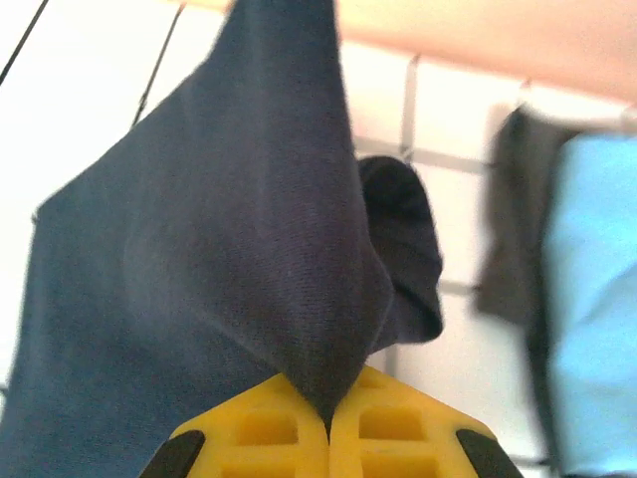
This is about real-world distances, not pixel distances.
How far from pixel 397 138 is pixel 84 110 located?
23.0cm

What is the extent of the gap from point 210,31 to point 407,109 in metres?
0.171

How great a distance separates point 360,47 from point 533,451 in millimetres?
321

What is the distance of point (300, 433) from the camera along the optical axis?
6.2 cm

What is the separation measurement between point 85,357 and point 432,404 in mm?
200

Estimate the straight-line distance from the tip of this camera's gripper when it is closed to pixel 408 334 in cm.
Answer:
13.3

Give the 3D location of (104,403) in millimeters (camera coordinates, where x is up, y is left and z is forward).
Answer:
(-81, 108, 197)

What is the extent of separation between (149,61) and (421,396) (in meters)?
0.318

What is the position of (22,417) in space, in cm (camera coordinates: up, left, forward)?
(-9.1, 15.4, 20.3)

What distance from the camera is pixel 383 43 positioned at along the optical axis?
0.329 meters

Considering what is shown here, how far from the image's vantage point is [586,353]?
0.695 feet

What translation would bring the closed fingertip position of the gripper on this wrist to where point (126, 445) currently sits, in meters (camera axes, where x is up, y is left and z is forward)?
(-0.064, 0.095, 0.097)

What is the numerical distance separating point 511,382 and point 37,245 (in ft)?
1.002

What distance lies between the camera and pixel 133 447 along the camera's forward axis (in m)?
0.188

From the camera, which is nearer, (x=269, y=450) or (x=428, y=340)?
(x=269, y=450)

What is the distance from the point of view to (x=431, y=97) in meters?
0.321

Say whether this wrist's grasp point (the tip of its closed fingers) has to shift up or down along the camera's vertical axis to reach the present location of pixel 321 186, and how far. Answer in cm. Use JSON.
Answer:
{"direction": "up", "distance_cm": 4.6}

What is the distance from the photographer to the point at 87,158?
26.5 centimetres

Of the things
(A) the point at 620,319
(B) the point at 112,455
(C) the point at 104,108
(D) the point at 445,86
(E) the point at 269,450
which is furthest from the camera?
(D) the point at 445,86

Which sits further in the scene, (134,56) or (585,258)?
(134,56)

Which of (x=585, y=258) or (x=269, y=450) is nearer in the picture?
(x=269, y=450)

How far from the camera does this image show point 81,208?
0.227 metres

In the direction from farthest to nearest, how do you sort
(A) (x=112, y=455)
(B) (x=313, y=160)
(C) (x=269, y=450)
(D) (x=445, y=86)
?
1. (D) (x=445, y=86)
2. (A) (x=112, y=455)
3. (B) (x=313, y=160)
4. (C) (x=269, y=450)

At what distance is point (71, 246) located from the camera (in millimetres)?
225

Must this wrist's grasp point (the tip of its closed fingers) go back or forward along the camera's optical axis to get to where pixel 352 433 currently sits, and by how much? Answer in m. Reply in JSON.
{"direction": "back", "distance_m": 0.032}

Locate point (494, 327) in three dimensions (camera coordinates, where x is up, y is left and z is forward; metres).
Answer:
(-0.056, -0.117, 0.259)

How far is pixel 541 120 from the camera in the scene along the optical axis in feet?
0.978
